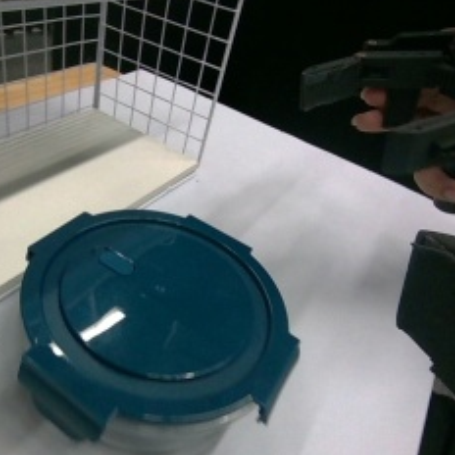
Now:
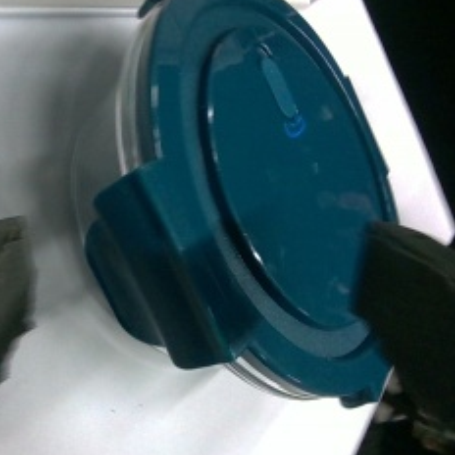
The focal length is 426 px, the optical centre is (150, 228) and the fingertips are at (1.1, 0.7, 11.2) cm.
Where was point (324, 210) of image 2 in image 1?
[175, 308]
